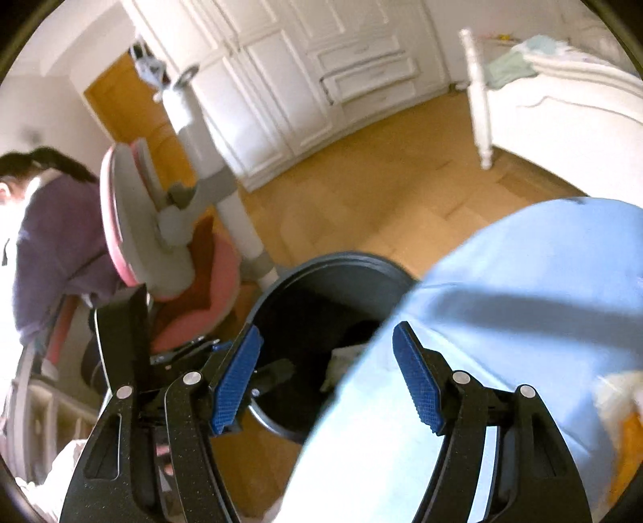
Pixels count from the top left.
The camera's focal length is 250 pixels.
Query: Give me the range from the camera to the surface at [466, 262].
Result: 7.1 inches
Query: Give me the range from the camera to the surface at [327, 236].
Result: 41.5 inches
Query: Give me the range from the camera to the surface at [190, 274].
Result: 24.0 inches
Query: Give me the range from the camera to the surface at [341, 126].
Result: 68.8 inches
